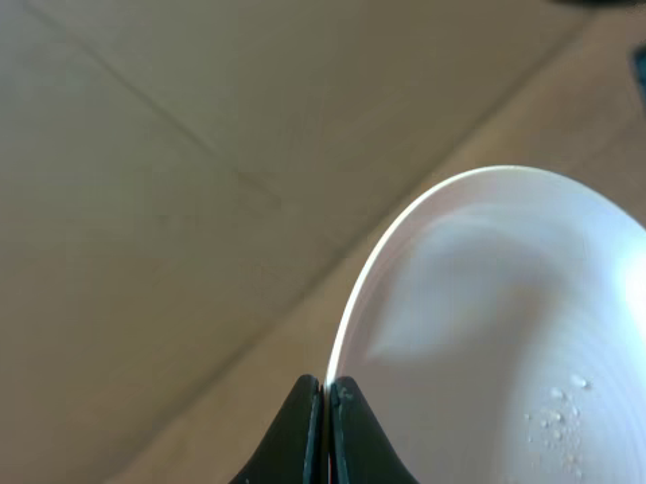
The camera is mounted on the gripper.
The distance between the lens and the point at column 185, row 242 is 55.2 centimeters.
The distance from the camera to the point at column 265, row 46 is 46.1 centimeters.
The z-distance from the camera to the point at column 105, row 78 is 43.2 centimeters.
